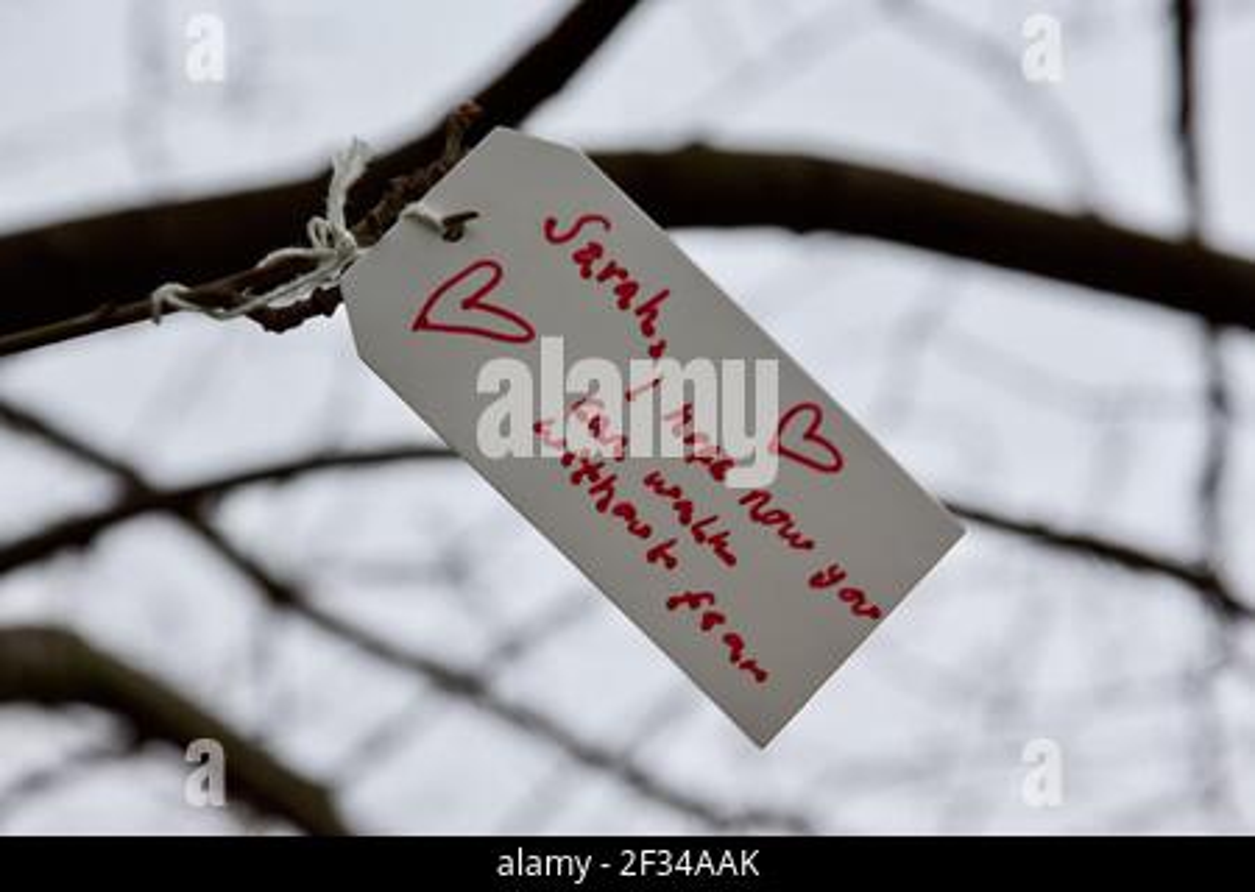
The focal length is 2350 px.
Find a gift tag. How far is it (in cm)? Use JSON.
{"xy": [645, 425], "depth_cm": 44.9}
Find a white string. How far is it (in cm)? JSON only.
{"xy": [319, 249], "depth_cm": 43.4}
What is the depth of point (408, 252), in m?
0.44
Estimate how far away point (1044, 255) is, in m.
0.60
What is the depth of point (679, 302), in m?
0.45
